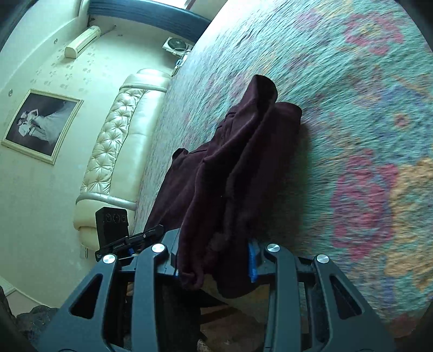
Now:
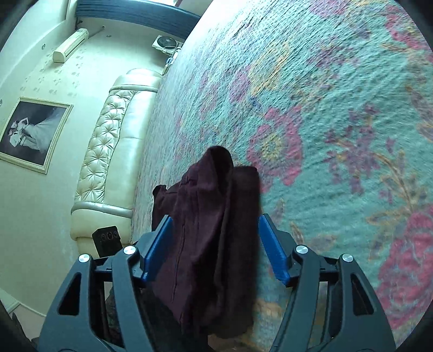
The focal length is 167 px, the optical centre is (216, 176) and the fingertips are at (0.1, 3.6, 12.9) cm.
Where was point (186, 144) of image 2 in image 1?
[193, 135]
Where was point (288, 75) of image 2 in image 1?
[270, 77]
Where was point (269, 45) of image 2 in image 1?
[261, 55]
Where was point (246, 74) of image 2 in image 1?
[243, 77]
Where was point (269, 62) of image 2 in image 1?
[259, 68]
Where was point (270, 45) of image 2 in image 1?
[261, 54]
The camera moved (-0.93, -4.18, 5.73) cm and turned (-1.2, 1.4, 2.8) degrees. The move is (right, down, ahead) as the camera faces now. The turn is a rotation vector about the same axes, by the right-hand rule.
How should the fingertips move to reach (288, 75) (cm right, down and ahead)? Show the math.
In image 1: (270, 77)
Lens distortion: too large to triangulate
Depth: about 13.5 cm
Right of the camera: about 7.3 cm
Down from the camera: about -10.3 cm
Offset = (right, down, depth) - fingertips = (7.3, -10.3, 13.5) - (0.1, 3.6, 12.9) = (7.2, -13.9, 0.6) cm
If I closed now, would that point be between the fingertips? no
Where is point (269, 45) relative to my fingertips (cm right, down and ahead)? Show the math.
In image 1: (261, 55)
Lens distortion: too large to triangulate
Depth: about 16.3 cm
Right of the camera: about 7.1 cm
Down from the camera: about -17.5 cm
Offset = (right, down, depth) - fingertips = (7.1, -17.5, 16.3) - (0.1, 3.6, 12.9) = (7.0, -21.1, 3.4) cm
If I closed now, would that point be between the fingertips? no
